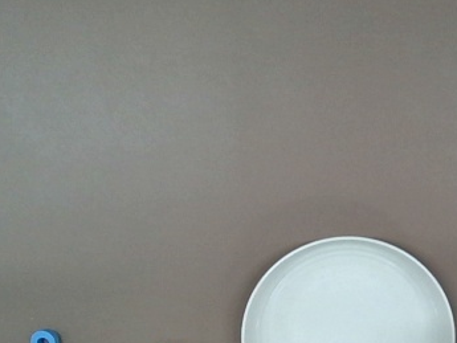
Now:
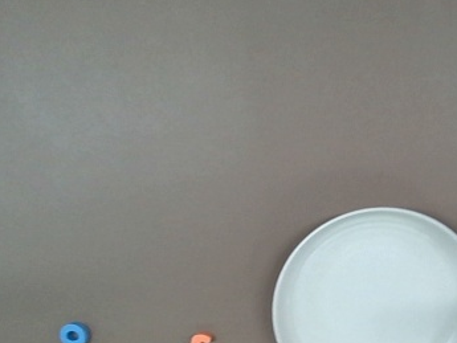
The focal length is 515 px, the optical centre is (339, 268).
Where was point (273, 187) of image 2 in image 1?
[250, 209]
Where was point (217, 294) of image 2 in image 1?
[189, 311]
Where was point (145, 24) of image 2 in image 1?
[134, 44]
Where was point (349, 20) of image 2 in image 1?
[333, 53]
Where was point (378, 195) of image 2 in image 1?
[352, 223]
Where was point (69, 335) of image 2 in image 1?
[40, 342]
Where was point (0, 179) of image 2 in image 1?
out of view
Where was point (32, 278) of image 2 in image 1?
[7, 284]
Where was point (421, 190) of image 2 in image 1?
[396, 221]
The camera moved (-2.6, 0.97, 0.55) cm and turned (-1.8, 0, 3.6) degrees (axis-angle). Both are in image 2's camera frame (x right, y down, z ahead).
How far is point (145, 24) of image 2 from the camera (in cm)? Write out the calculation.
In image 1: (134, 44)
Lens distortion: small
Without the rotation = (134, 44) rotated by (1.8, 0, -3.6) degrees = (117, 38)
Parallax in x = 117 - 145 = -28 px
Pixels from centre = 117 - 339 = -222 px
Depth = (focal length * move right - pixels from centre * move ahead) / parallax = (515 * (-2.6) - (-222) * 0.55) / (-28) = (-1339 - (-122.1)) / (-28) = -1216.9 / (-28) = 43.5 cm
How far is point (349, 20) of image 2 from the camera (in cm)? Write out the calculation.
In image 1: (333, 53)
Lens distortion: small
Without the rotation = (333, 53) rotated by (1.8, 0, -3.6) degrees = (319, 35)
Parallax in x = 319 - 349 = -30 px
Pixels from centre = 319 - 339 = -20 px
Depth = (focal length * move right - pixels from centre * move ahead) / parallax = (515 * (-2.6) - (-20) * 0.55) / (-30) = (-1339 - (-11)) / (-30) = -1328 / (-30) = 44.3 cm
